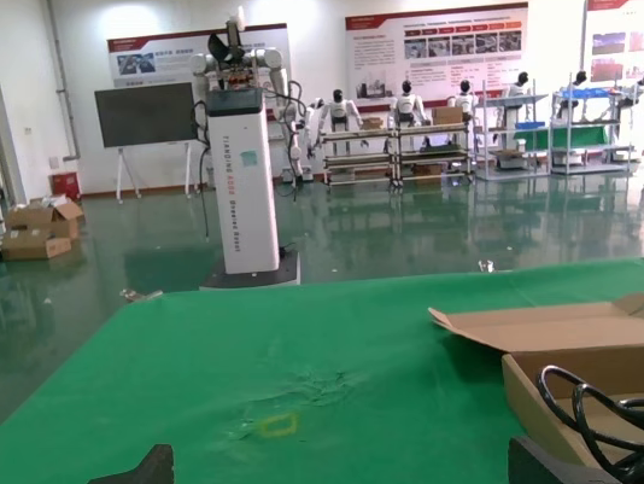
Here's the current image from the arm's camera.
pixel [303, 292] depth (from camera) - 2.8 feet
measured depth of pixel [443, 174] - 19.9 feet
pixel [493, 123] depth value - 20.9 feet
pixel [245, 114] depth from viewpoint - 8.9 feet
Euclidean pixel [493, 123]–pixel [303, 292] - 20.3 feet
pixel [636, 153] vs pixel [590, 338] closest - Pixel [590, 338]
